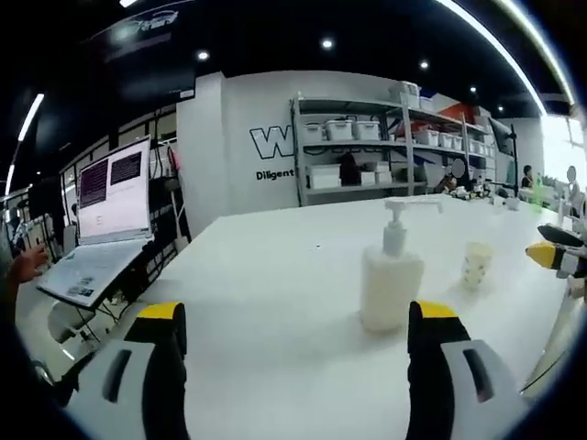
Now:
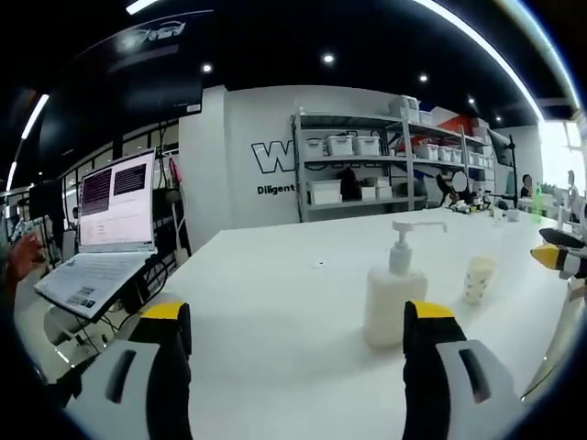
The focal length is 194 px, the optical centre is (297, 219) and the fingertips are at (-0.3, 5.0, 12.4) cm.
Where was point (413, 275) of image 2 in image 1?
[408, 257]
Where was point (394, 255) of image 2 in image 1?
[388, 235]
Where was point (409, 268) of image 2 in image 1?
[404, 248]
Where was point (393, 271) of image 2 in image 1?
[387, 253]
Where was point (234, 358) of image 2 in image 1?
[230, 344]
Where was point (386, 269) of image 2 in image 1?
[380, 251]
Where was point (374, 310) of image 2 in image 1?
[370, 292]
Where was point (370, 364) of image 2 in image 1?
[366, 349]
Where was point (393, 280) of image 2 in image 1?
[388, 263]
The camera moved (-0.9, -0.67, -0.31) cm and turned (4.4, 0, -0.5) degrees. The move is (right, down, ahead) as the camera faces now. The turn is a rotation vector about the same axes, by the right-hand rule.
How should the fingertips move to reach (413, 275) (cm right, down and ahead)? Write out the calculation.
Same point in image 1: (408, 257)
Lens distortion: too large to triangulate
Depth ≈ 21.3 cm
Right of the camera ≈ 15.0 cm
Down from the camera ≈ 7.4 cm
From the fingertips = (right, down, depth) − fingertips = (15.0, 7.4, 21.3) − (-0.3, 5.0, 12.4) = (15.3, 2.4, 8.9) cm
If I closed now, would that point be between the fingertips? no
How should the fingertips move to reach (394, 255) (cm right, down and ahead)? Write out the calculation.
Same point in image 1: (388, 235)
Lens distortion: small
Corrected for the turn = (388, 235) rotated by (-4.4, 0, 0.5) degrees = (389, 251)
Disparity in x = 389 − 394 = -5 px, too small to triangulate
Depth ≈ 22.1 cm
Right of the camera ≈ 12.3 cm
Down from the camera ≈ 4.5 cm
From the fingertips = (right, down, depth) − fingertips = (12.3, 4.5, 22.1) − (-0.3, 5.0, 12.4) = (12.6, -0.5, 9.7) cm
If I closed now, would that point be between the fingertips? no
